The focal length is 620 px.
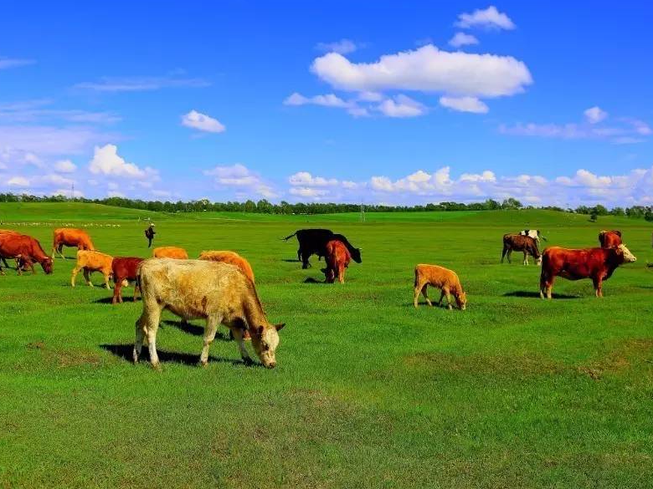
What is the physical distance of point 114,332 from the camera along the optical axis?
52.6ft

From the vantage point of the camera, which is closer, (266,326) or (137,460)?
(137,460)

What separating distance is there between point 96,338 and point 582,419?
1099 centimetres

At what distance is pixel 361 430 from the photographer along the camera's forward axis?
378 inches

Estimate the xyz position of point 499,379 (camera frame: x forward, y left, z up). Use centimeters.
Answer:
(1250, -350, -274)

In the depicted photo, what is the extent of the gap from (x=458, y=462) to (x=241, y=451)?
2981 mm

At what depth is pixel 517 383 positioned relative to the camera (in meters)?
12.3

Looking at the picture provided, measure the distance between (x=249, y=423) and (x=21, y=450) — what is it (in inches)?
125

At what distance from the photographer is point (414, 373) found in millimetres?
13030

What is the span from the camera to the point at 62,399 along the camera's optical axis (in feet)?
35.7

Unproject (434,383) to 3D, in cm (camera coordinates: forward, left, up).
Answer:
(1230, -214, -276)

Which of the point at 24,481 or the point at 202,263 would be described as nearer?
the point at 24,481

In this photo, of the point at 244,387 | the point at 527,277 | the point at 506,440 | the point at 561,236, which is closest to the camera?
the point at 506,440

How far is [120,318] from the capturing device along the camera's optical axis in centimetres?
1786

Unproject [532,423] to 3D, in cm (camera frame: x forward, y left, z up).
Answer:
(1002, -335, -290)

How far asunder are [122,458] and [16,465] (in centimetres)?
130

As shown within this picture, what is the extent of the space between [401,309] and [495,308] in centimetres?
317

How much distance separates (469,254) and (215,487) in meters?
39.4

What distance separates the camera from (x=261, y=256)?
135 feet

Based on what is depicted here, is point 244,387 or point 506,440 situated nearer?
point 506,440

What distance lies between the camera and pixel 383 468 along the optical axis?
8.25 meters

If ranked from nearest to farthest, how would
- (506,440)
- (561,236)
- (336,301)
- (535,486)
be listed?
(535,486), (506,440), (336,301), (561,236)

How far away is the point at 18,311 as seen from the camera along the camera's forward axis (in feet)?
65.3
